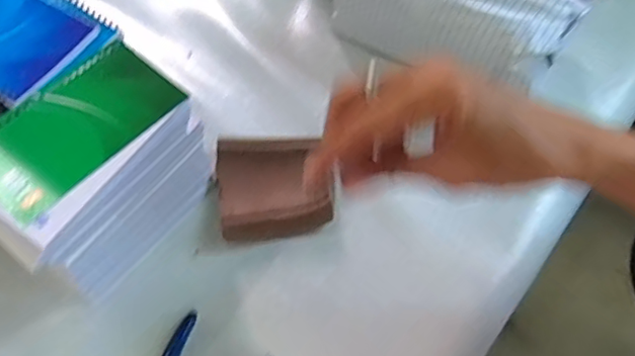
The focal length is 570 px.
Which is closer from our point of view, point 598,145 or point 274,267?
point 598,145

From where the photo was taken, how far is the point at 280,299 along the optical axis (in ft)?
1.34

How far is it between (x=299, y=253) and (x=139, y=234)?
0.12 meters

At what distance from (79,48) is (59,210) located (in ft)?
0.43

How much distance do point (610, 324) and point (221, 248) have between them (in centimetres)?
115.6

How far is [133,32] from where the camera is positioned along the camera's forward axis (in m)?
0.51

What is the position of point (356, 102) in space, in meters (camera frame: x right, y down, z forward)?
(0.020, -0.039, 0.289)

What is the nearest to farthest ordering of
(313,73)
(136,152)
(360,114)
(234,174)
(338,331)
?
(360,114) < (136,152) < (338,331) < (234,174) < (313,73)

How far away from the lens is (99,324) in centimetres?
40.7

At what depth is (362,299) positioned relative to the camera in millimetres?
417

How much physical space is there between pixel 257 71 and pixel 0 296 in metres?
0.28

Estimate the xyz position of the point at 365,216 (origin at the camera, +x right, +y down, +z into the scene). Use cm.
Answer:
(3.5, 2.9, 43.5)

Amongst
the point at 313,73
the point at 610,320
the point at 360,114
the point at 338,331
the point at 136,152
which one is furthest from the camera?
the point at 610,320

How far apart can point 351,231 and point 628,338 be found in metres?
1.11

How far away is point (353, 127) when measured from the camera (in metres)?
0.28

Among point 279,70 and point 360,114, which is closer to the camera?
point 360,114

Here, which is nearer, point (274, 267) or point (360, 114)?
point (360, 114)

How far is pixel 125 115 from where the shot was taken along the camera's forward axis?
0.36 meters

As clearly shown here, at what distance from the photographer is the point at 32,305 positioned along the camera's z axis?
41.0 centimetres

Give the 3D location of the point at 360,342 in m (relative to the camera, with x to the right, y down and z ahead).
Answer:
(0.029, 0.115, 0.405)

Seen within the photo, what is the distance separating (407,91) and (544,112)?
0.231 feet

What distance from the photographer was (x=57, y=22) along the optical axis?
1.304ft

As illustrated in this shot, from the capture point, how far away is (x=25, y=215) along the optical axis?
32.2 cm
